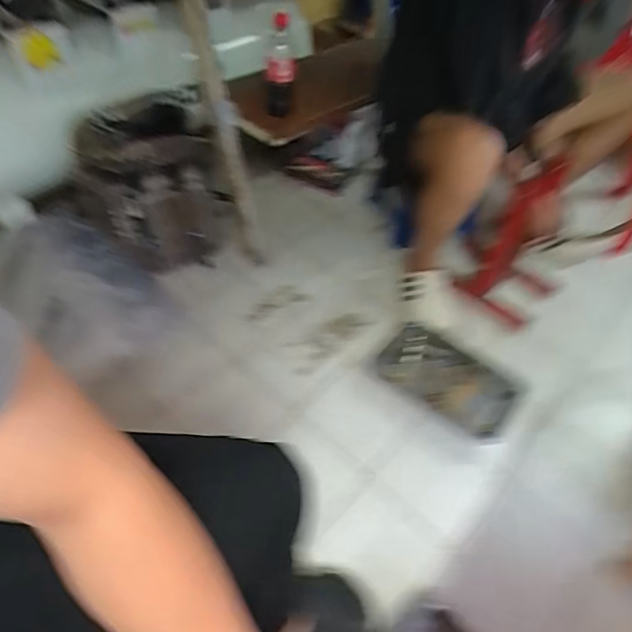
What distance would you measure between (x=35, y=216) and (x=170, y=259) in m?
0.29

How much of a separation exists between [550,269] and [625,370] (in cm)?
31.9

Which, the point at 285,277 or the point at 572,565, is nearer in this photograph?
the point at 572,565

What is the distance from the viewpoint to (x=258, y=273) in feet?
4.02

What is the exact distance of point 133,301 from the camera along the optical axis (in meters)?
1.02

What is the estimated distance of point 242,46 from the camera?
1.03 m

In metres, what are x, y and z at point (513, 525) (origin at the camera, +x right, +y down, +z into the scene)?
(0.365, 0.386, 0.874)

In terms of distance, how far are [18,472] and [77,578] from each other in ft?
0.33

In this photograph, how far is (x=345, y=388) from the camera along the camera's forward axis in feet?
3.48

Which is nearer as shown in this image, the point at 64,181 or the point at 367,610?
the point at 367,610

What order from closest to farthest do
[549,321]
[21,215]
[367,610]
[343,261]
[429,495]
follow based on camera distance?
[367,610] → [429,495] → [21,215] → [549,321] → [343,261]

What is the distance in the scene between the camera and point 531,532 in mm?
869

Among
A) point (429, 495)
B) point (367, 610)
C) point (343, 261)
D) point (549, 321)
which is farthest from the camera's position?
point (343, 261)

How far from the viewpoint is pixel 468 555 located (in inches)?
33.09

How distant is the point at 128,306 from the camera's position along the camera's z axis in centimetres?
101.5

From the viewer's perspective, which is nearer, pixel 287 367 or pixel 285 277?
pixel 287 367

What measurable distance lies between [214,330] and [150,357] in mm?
177

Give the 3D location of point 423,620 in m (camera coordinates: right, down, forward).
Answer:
(0.170, 0.483, 0.752)

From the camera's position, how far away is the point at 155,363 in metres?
0.97

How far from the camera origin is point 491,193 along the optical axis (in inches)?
46.29

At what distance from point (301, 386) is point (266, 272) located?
34.0 centimetres

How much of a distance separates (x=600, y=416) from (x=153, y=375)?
0.95m

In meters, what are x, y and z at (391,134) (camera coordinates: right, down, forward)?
(0.171, -0.412, 1.079)
